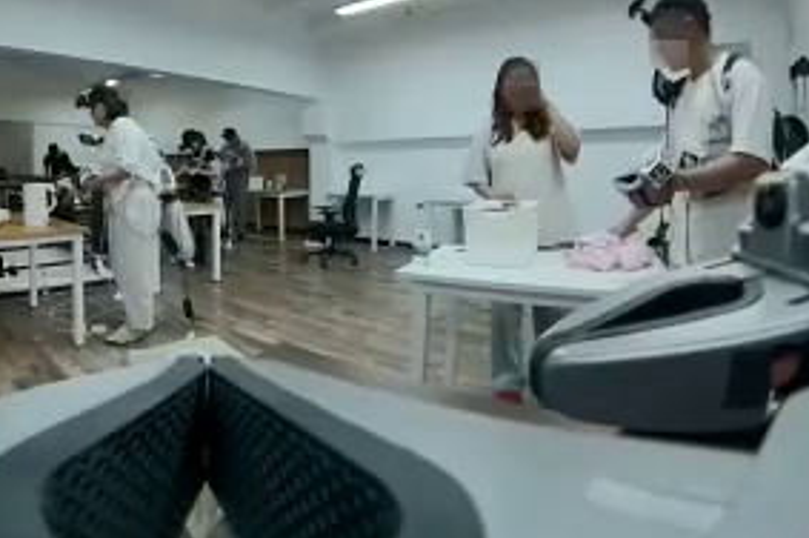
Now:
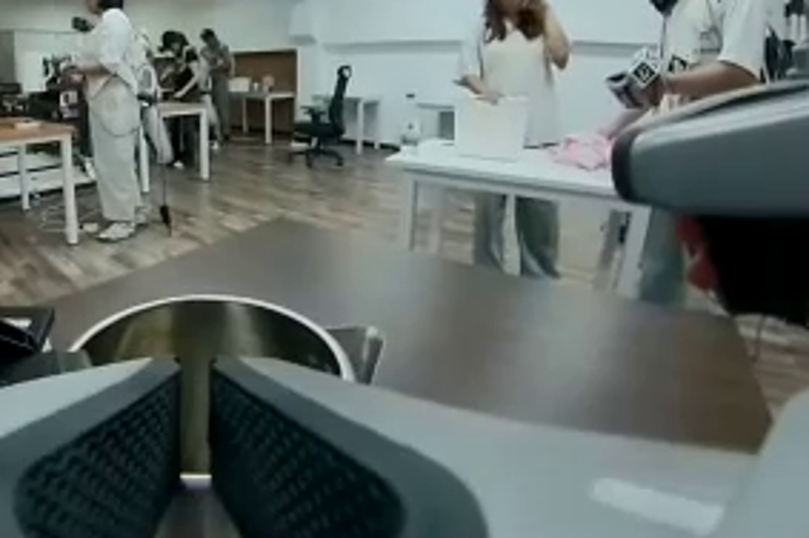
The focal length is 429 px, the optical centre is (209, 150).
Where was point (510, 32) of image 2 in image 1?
[517, 134]
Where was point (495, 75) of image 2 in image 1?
[504, 176]
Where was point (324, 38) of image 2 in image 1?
[336, 136]
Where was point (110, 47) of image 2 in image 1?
[127, 149]
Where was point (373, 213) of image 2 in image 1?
[387, 315]
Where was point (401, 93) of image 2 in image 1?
[413, 197]
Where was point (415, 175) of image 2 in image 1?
[428, 287]
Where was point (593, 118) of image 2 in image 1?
[605, 217]
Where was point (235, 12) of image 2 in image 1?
[250, 113]
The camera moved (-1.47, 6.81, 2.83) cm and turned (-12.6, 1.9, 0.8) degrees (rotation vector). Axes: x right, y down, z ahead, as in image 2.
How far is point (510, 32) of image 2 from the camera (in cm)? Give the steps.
In image 1: (517, 134)
Lens distortion: too large to triangulate
Depth by eye ≈ 173.0 cm
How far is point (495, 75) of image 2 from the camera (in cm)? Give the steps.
In image 1: (504, 176)
Lens distortion: too large to triangulate
Depth by eye ≈ 177.9 cm
